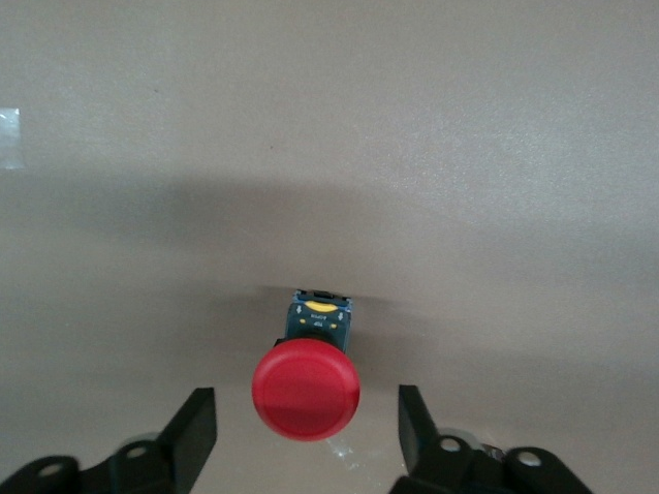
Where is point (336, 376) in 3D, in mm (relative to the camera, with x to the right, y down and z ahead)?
(2, 44, 136)

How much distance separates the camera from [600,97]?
191mm

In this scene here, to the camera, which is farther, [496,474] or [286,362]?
[286,362]

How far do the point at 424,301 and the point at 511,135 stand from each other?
0.09 m

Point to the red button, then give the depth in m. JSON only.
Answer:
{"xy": [307, 390], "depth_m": 0.137}

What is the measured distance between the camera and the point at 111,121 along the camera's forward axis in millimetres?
201

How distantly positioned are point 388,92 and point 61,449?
270mm

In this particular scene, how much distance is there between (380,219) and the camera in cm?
20.4

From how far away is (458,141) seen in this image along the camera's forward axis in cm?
19.7

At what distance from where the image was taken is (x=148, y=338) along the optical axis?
0.719ft

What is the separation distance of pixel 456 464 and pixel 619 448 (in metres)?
0.19

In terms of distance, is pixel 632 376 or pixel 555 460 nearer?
pixel 555 460

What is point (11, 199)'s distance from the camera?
0.21m

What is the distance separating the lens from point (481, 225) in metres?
0.20

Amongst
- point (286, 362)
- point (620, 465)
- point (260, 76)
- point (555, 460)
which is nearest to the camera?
point (555, 460)

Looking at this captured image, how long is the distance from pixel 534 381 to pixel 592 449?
54 millimetres

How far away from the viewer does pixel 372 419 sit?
223 millimetres

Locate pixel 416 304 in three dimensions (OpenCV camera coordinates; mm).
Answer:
(46, 30, 211)
